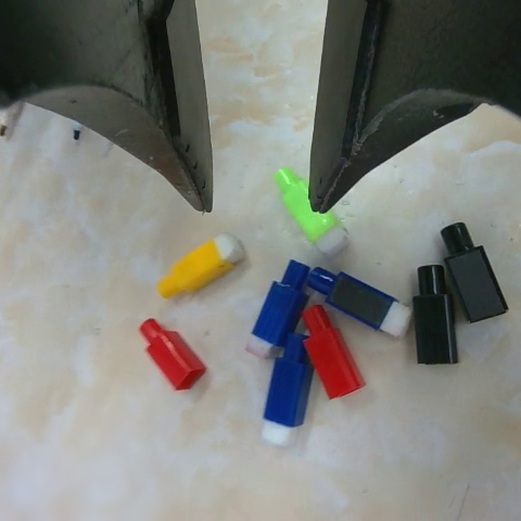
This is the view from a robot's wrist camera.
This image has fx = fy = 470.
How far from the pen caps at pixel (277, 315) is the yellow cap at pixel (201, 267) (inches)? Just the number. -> 1.6
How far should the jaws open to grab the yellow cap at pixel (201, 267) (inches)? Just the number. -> 0.6
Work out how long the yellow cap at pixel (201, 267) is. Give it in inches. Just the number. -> 1.7
